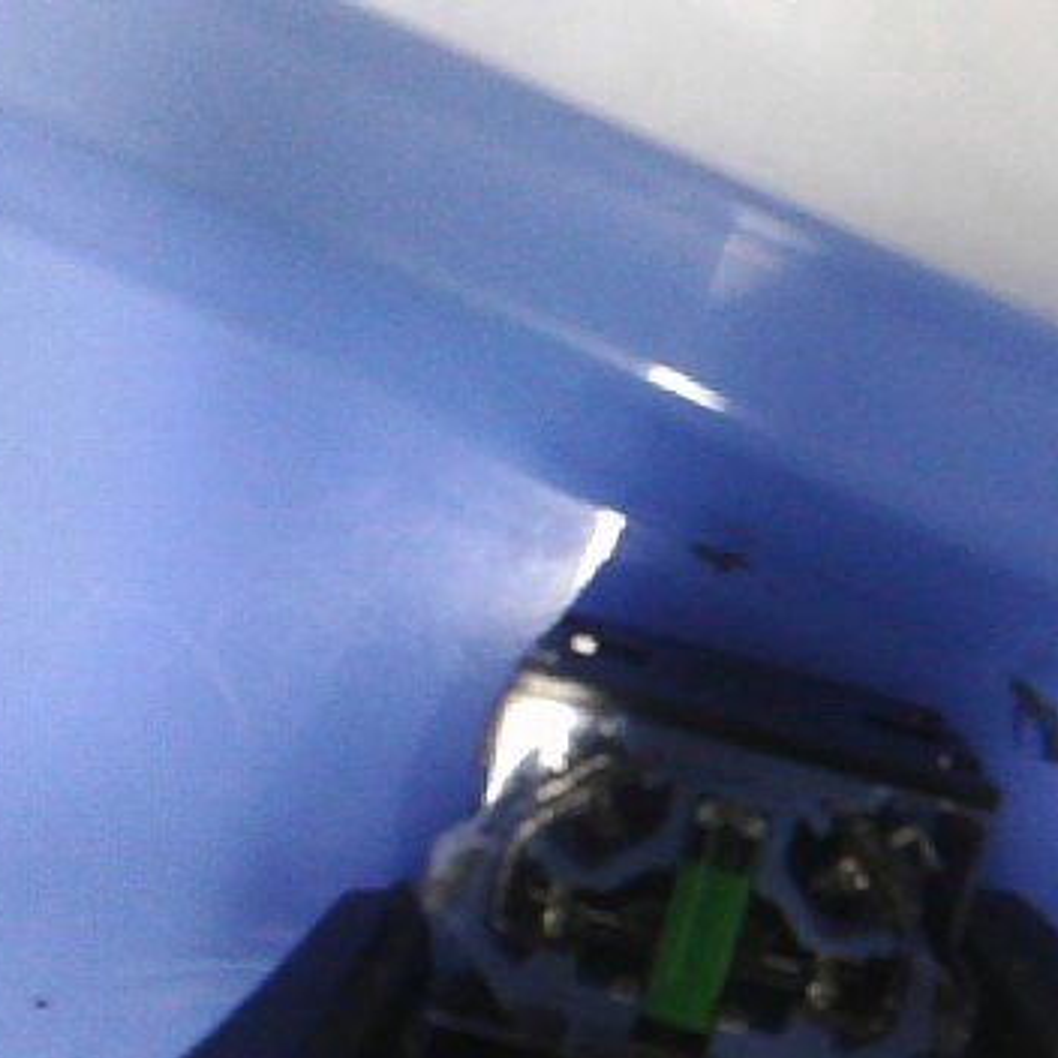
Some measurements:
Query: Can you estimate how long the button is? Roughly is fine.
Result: Approximately 1 cm.
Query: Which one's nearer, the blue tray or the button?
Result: The button.
